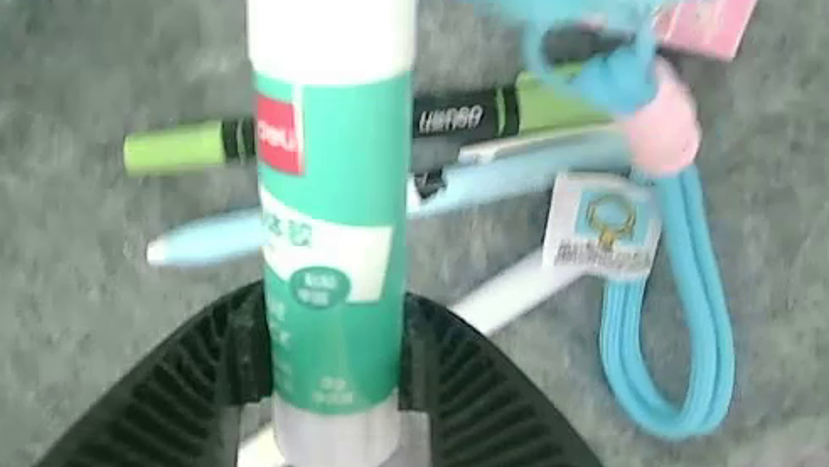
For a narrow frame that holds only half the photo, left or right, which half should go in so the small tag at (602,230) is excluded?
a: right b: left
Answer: b
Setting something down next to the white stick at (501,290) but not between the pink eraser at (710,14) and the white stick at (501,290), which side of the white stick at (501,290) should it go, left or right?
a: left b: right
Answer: a
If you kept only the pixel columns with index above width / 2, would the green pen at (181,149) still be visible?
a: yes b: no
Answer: b
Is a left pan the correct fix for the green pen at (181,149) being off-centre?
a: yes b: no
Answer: a
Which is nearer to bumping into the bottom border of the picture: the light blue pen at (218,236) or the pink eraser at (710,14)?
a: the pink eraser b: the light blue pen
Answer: b
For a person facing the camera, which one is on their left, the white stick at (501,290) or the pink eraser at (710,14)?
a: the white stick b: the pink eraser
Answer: b
